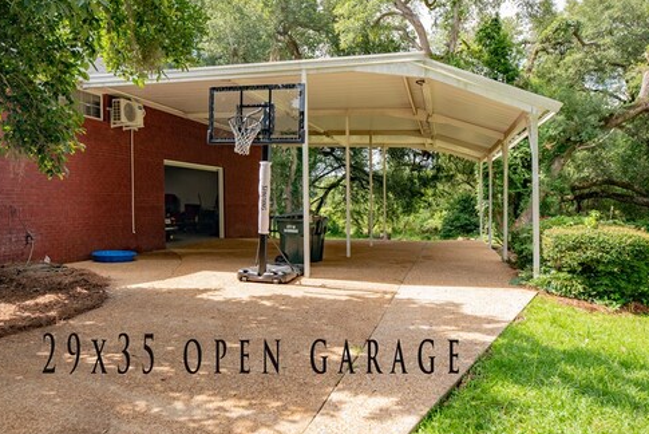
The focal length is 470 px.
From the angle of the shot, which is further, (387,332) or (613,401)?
(387,332)

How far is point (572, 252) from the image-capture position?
592 cm

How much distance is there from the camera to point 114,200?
935 centimetres

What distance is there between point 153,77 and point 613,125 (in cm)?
1363

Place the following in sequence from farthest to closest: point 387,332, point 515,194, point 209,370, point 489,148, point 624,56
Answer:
point 624,56 → point 515,194 → point 489,148 → point 387,332 → point 209,370

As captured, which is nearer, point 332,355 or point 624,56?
point 332,355

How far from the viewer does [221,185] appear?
13740 mm

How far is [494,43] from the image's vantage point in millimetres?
14652

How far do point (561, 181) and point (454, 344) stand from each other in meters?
12.7

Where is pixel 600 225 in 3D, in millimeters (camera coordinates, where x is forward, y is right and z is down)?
(6947, 3985, 127)

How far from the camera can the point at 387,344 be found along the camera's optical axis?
13.3 ft

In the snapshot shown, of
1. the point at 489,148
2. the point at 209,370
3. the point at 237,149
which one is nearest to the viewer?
the point at 209,370

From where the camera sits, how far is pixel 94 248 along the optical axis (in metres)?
8.92

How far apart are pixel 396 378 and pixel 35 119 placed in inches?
171

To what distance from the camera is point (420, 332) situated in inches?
173

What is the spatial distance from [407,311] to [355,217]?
16.3 meters

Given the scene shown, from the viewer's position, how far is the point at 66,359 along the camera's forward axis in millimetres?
3578

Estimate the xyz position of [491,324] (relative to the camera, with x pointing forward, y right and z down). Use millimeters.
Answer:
(4690, 1650, 1068)

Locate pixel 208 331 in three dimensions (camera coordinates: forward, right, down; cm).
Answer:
(437, -111, 109)

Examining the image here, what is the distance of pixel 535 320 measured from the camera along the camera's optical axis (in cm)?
487

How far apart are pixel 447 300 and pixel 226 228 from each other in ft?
30.9

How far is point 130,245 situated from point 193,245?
225cm

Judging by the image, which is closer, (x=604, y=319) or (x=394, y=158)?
(x=604, y=319)
